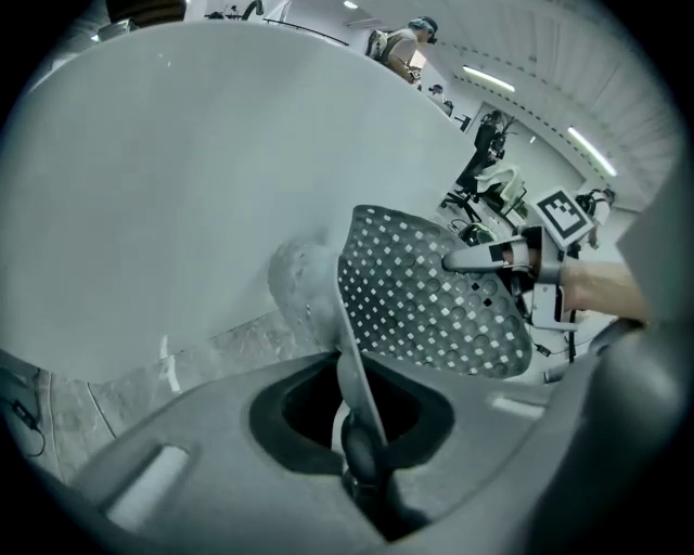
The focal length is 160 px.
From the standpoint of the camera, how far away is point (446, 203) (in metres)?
1.628

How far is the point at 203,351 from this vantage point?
13.26 inches

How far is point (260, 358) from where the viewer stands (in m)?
0.384

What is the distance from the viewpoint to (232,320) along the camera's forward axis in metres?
0.374

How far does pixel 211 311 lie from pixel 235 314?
0.229 ft

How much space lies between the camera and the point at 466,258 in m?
0.179

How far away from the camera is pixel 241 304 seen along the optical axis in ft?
1.152

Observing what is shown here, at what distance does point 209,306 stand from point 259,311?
15.0 centimetres

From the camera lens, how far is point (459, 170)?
1.518 feet

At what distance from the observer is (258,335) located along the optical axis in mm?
416

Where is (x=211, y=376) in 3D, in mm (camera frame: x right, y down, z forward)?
(-355, 274, 313)

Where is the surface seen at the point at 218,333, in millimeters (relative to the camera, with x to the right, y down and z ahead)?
(-358, 169, 371)

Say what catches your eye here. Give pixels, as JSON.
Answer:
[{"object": "mat", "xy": [429, 299]}]
